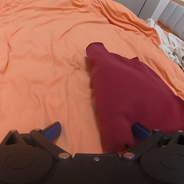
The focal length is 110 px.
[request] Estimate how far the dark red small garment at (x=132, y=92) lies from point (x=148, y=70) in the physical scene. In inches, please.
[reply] About 5.7in.
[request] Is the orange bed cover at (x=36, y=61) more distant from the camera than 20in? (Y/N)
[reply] N
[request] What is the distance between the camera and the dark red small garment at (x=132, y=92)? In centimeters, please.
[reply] Estimated at 17.6cm.
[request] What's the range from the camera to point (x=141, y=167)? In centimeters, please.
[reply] It's roughly 4.5cm from the lens.
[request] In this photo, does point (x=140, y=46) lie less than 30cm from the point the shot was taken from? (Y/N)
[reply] N
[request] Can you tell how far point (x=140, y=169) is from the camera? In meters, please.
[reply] About 0.044m.
